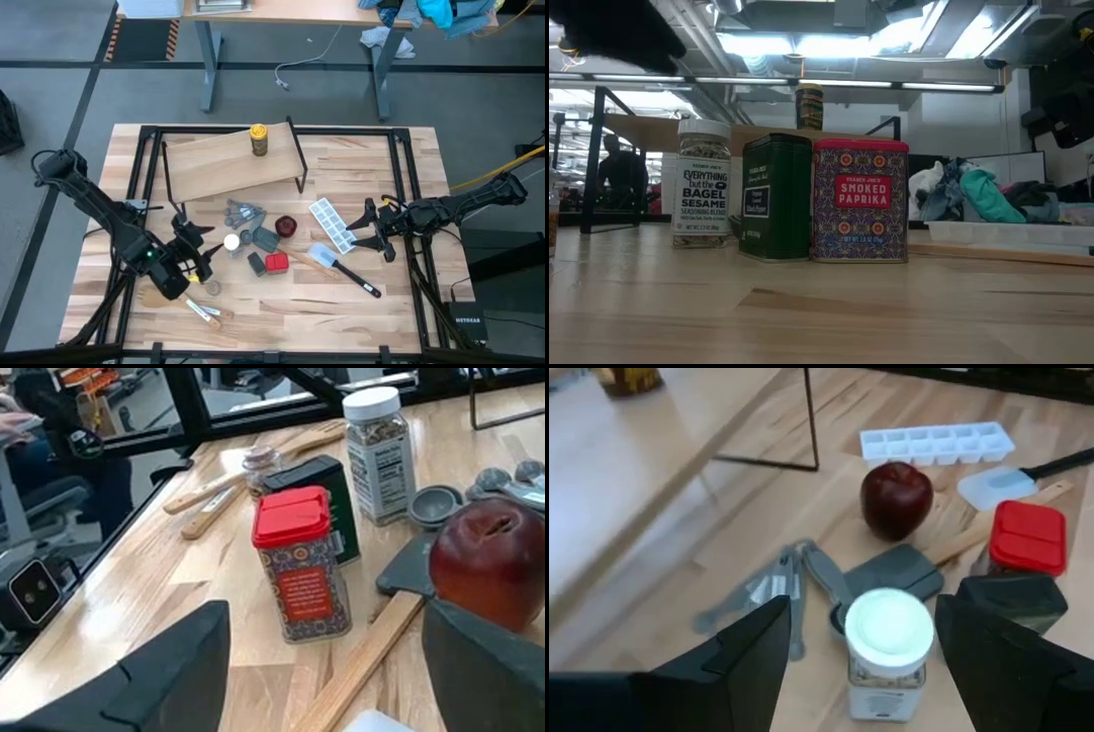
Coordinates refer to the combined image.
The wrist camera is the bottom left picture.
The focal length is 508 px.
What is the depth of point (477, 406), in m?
0.638
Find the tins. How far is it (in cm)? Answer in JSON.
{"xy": [300, 559], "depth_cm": 30.0}
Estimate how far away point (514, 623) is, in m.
0.266
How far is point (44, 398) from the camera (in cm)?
84.1
